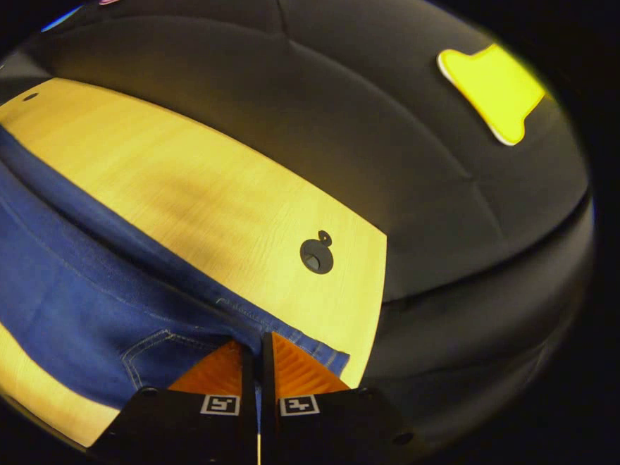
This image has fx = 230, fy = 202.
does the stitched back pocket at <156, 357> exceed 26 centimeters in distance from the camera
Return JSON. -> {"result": false}
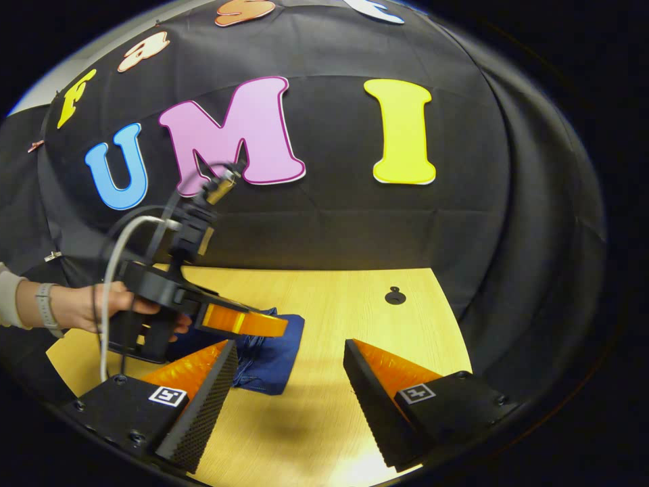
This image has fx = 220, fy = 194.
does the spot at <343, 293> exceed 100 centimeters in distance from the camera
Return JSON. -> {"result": false}
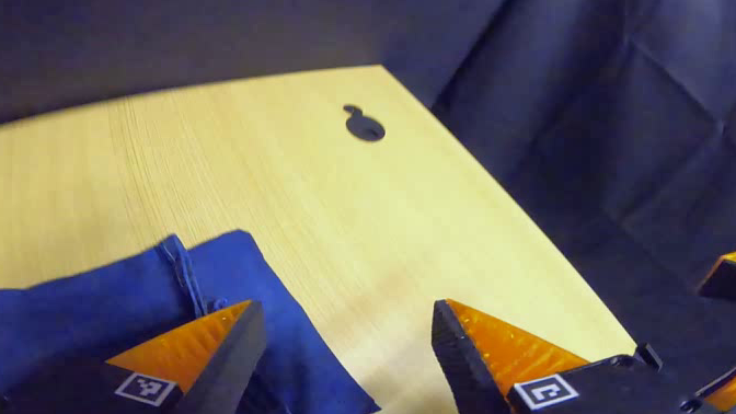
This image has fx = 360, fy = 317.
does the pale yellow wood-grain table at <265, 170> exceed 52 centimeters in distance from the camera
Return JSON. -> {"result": false}
